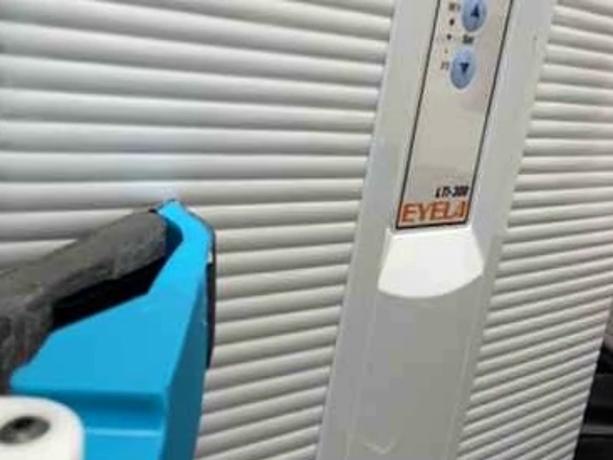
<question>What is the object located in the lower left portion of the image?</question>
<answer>It is a blue and black part of a gripper.</answer>
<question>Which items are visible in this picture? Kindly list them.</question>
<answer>Ribbed appliance, control panel, gripper part</answer>
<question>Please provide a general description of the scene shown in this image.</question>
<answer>The image shows a close view of a pale appliance with horizontally ribbed surfaces on either side of a smooth vertical strip bearing controls and a brand label. A bright blue and black gripper part extends into view from the lower left.</answer>
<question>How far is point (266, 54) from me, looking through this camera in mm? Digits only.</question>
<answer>197</answer>
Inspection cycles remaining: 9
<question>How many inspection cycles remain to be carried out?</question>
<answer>There are 9 inspection cycles remaining.</answer>
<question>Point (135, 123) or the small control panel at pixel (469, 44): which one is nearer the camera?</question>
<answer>point (135, 123)</answer>
